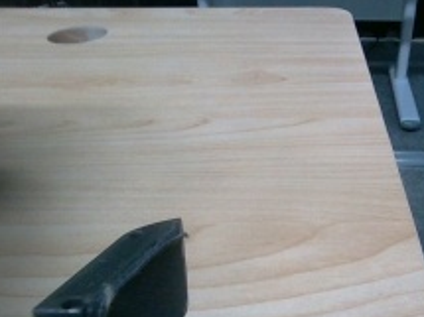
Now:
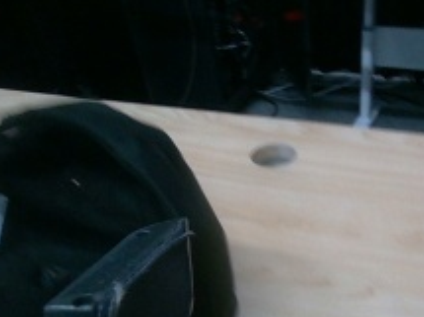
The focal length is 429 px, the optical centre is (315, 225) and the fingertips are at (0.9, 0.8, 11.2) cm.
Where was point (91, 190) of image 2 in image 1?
out of view
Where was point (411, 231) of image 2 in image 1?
[247, 72]
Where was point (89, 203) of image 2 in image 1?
out of view
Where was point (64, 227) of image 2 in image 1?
out of view
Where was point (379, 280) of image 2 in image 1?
[214, 111]
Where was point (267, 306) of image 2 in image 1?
[70, 151]
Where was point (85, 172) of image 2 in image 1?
out of view
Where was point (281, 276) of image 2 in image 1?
[89, 125]
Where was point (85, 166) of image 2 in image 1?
out of view
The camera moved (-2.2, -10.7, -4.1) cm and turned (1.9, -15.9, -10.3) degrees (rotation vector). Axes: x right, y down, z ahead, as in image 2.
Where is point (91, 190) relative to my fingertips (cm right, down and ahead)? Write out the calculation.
Match in image 1: out of view, so can't triangulate
Depth by eye ≈ 26.7 cm
Right of the camera = (x - centre x) * depth / focal length = (91 - 315) * 26.7 / 429 = -13.9 cm
Down from the camera = (y - centre y) * depth / focal length = (190 - 225) * 26.7 / 429 = -2.2 cm
From the fingertips = (right, down, depth) - fingertips = (-13.9, -2.2, 26.7) - (0.9, 0.8, 11.2) = (-14.8, -3.0, 15.5) cm
If I closed now, would that point be between the fingertips? no
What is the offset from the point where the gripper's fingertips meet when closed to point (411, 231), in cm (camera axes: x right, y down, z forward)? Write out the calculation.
Match in image 1: (247, 72)
Lens distortion: small
With the camera's turn undone = (247, 72) rotated by (-1.9, 15.9, 10.3) degrees = (393, 88)
Disparity in y = 88 - 231 = -143 px
Pixels from centre = 88 - 225 = -137 px
Depth = (focal length * move down - pixels from centre * move ahead) / disparity = (429 * (-10.7) - (-137) * (-4.1)) / (-143) = (-4590.3 - 561.7) / (-143) = -5152 / (-143) = 36.0 cm
Right of the camera = (x - centre x) * depth / focal length = (411 - 315) * 36.0 / 429 = 8.1 cm
Down from the camera = (y - centre y) * depth / focal length = (231 - 225) * 36.0 / 429 = 0.5 cm
From the fingertips = (right, down, depth) - fingertips = (8.1, 0.5, 36.0) - (0.9, 0.8, 11.2) = (7.2, -0.3, 24.8) cm
If I closed now, would that point be between the fingertips? no
